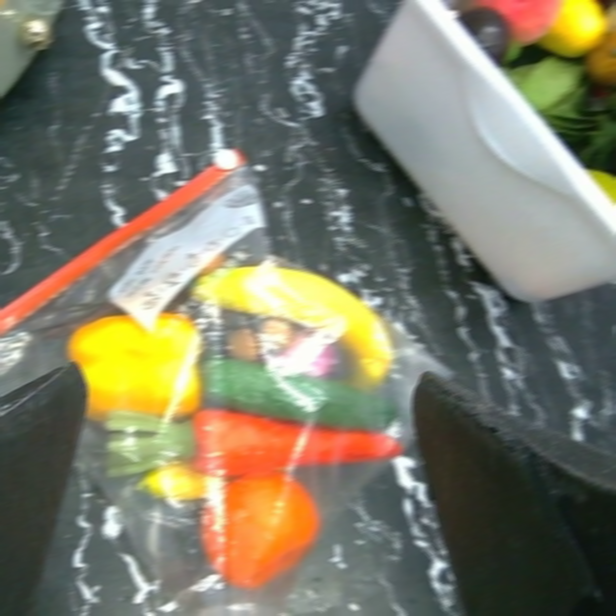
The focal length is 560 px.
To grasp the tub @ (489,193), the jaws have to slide right.
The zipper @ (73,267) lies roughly 27.9 cm from the fingertips.
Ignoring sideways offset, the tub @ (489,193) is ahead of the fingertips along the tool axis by 27.5 cm.
